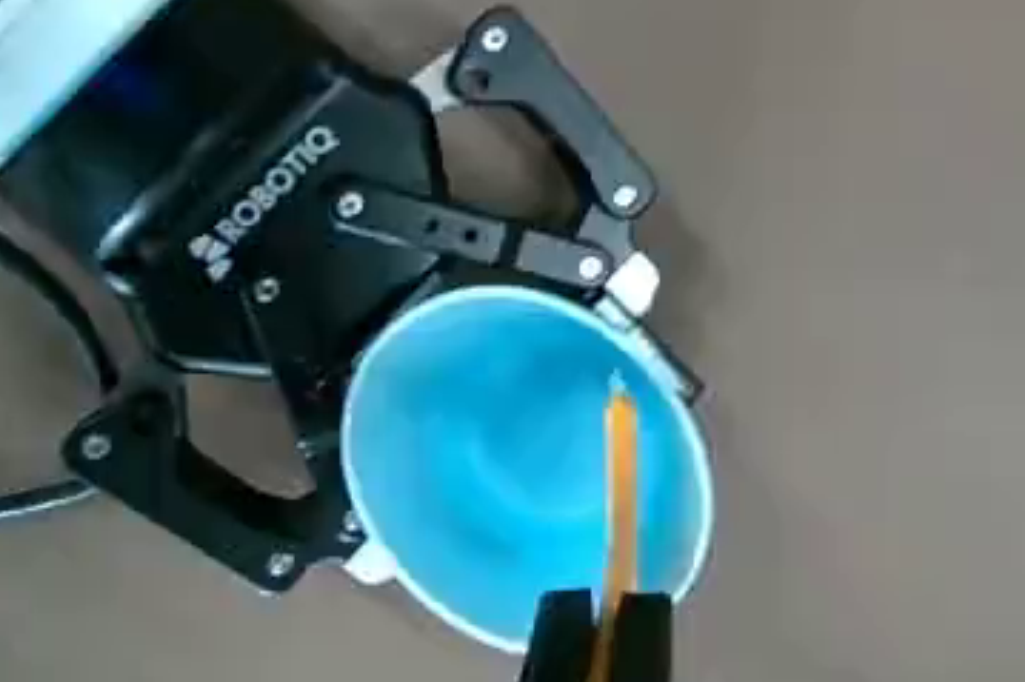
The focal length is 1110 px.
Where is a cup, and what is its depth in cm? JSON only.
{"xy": [478, 392], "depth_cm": 28.3}
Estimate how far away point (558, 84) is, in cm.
25.4
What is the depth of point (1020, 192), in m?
0.321
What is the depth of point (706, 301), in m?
0.318
